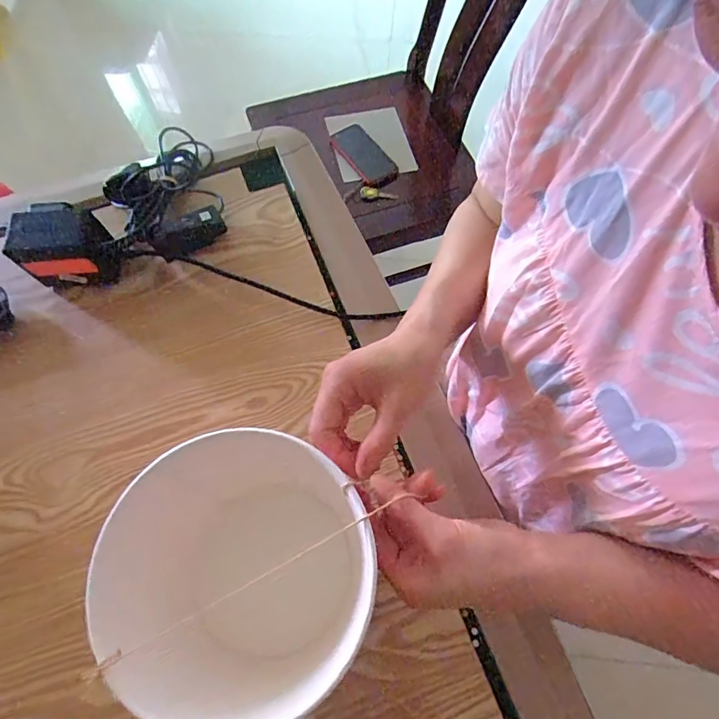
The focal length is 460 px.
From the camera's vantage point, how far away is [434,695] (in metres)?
0.36

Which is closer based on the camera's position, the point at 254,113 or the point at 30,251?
the point at 30,251

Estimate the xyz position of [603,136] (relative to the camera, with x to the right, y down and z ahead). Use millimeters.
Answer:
(135, -123, 256)

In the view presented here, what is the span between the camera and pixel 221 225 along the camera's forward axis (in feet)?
1.69

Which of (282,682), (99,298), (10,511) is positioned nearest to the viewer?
(282,682)

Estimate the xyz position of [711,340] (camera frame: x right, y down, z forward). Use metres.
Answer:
(0.176, -0.009, 0.232)

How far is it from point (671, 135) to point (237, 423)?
380 mm

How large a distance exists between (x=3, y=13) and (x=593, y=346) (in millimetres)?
2647

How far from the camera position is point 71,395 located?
45.3 centimetres

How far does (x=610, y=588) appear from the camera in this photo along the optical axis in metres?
0.30

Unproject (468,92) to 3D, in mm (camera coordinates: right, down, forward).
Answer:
(231, -567, 984)

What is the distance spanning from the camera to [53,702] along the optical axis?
1.162ft

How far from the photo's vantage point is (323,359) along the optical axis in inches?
18.21

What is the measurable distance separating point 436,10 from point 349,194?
482 mm

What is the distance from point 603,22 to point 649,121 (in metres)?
0.06

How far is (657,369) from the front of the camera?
0.26 meters

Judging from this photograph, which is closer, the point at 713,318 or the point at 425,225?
the point at 713,318

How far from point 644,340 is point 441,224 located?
0.78 metres

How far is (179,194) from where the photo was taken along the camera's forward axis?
505 mm

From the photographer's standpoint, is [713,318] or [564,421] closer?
[713,318]

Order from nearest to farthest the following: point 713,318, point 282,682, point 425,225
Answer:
point 713,318 < point 282,682 < point 425,225

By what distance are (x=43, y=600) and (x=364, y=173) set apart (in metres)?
0.91

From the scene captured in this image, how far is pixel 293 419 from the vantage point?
43.6cm
